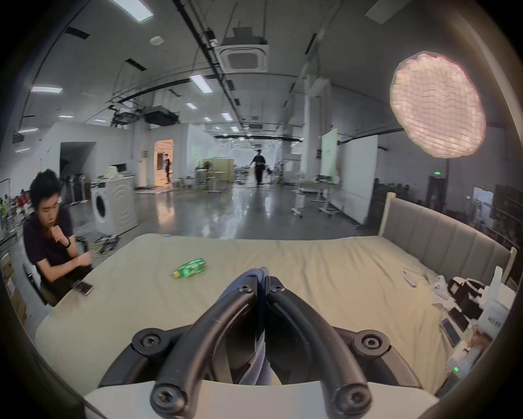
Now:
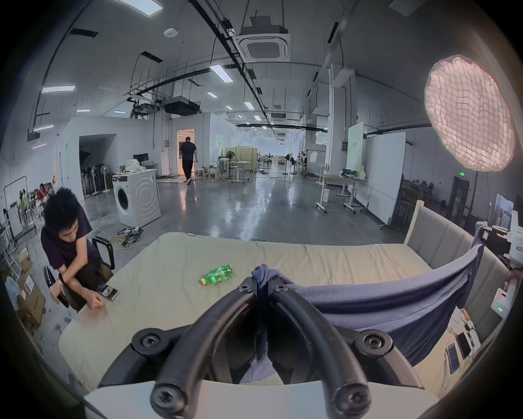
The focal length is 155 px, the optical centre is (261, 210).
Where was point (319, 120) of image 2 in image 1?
[294, 130]
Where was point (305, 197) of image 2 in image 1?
[281, 204]
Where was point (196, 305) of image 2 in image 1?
[168, 296]
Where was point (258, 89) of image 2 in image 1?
[236, 100]
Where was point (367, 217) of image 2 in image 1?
[343, 220]
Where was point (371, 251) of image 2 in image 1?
[345, 243]
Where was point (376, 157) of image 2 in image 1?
[349, 162]
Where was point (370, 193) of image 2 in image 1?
[345, 196]
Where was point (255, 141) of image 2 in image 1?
[231, 153]
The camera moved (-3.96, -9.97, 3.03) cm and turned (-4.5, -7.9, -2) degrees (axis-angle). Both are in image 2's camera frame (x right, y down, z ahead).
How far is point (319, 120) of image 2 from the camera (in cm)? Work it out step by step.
Match in image 1: (294, 130)
Lens distortion: too large to triangulate
Depth by eye ≈ 619.8 cm
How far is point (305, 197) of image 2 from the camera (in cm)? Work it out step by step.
Match in image 1: (281, 204)
Lens distortion: small
Corrected for the turn = (281, 204) rotated by (4.5, 7.9, 2) degrees = (304, 192)
Shift in y = 192 - 197 = -5 px, too small to triangulate
Depth by eye ≈ 403.8 cm
